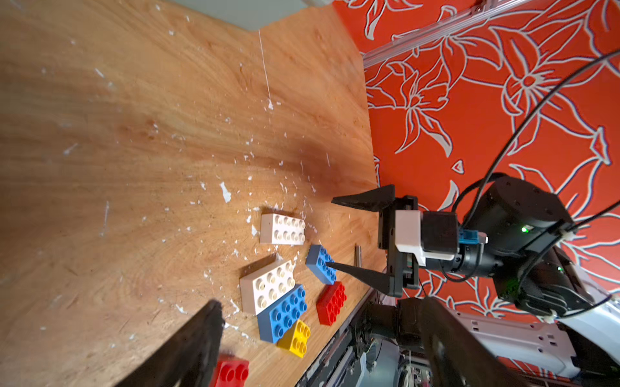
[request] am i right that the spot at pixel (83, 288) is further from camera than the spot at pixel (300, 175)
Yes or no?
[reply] no
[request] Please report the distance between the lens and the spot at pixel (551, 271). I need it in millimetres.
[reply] 221
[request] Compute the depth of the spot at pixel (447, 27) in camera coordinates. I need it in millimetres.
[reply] 700
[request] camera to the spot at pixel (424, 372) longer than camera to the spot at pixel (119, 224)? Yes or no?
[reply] yes
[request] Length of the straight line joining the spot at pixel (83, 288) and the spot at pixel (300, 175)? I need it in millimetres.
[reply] 251
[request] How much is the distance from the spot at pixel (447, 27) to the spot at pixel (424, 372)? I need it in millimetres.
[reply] 1090
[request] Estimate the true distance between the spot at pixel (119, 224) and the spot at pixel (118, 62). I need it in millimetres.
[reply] 108
